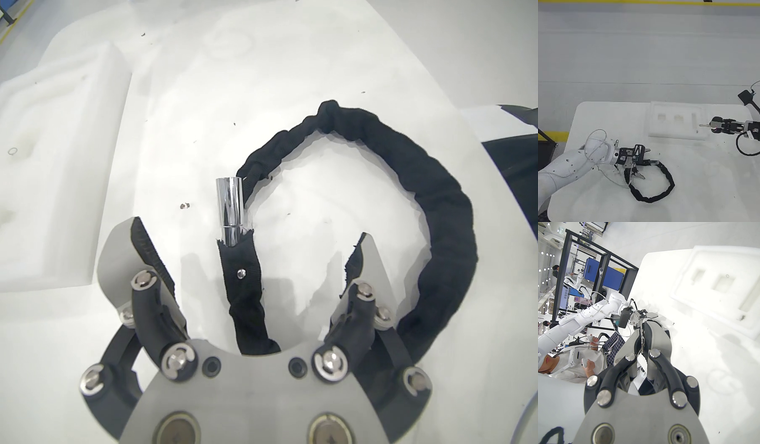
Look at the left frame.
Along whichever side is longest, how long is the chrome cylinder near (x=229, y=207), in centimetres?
4.9
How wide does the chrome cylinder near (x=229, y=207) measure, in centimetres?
1.8
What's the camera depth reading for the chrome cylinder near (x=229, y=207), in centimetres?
14.3
